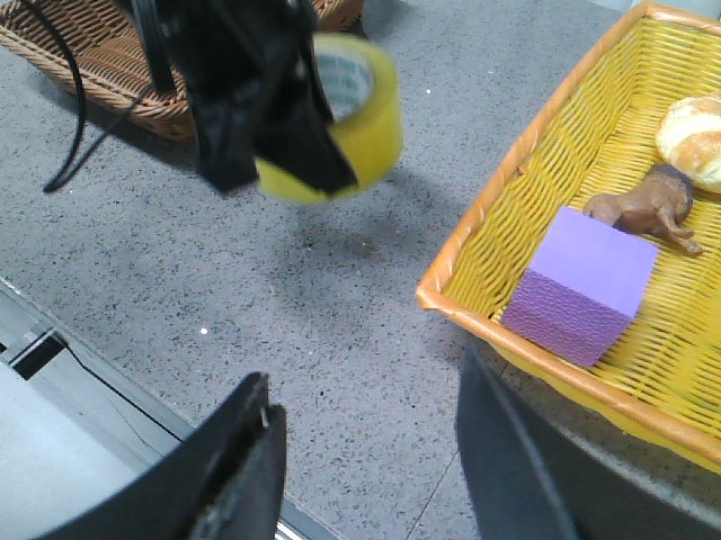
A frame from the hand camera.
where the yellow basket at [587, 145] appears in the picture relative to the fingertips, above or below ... above
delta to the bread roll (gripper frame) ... right 245 mm, up 13 mm, forward 331 mm
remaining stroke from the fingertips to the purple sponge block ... 178 mm
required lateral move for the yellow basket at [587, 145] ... right
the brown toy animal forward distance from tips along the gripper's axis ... 283 mm
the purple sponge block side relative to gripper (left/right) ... right
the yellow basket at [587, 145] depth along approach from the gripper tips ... 355 mm
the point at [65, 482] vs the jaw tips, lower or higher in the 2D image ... lower
